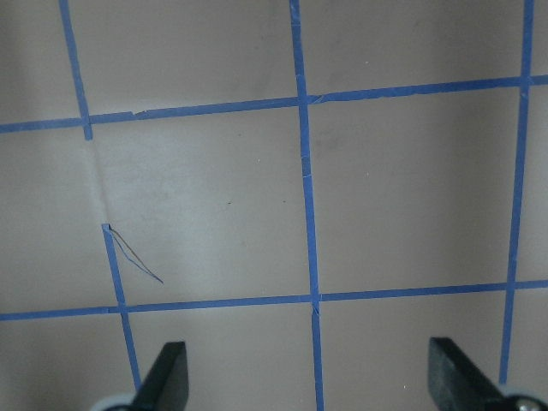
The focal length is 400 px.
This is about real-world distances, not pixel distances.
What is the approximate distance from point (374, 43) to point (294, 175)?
163 millimetres

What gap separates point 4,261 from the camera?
19.68 inches

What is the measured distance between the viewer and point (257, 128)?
0.445 meters

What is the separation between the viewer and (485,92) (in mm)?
427

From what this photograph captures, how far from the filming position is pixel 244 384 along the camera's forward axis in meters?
0.535

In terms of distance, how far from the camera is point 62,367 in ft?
1.767

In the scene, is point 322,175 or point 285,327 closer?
point 322,175

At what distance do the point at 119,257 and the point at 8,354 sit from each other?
223mm

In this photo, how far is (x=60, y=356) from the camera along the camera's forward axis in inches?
21.02

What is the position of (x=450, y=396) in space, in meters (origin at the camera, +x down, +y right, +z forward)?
(0.061, 0.056, 0.126)

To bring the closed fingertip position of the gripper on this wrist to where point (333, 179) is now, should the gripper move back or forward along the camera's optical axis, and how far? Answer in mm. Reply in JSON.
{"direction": "forward", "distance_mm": 297}

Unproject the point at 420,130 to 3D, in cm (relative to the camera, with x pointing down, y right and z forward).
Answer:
(-8.3, 16.0, 44.0)

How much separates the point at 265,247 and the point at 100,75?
10.51 inches

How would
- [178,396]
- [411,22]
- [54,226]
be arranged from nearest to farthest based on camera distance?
1. [178,396]
2. [411,22]
3. [54,226]

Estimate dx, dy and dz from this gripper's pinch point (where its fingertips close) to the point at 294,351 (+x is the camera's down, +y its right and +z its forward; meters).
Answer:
(0.132, 0.013, 0.358)

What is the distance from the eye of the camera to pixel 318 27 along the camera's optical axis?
416 mm

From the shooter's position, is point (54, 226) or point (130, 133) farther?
point (54, 226)

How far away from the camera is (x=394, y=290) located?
49.1 cm

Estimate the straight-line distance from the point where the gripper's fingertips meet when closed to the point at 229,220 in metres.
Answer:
0.324

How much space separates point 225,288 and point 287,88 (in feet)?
0.824

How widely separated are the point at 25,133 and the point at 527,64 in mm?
558

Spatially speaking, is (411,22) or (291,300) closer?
(411,22)

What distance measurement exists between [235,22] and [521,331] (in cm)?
50.3

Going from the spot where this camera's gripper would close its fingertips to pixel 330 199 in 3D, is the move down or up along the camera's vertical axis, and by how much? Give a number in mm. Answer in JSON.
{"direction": "up", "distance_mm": 65}

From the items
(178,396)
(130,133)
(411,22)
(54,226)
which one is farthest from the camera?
(54,226)

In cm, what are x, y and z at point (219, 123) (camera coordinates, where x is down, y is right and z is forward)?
(-9.2, -6.3, 44.5)

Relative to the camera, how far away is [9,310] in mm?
518
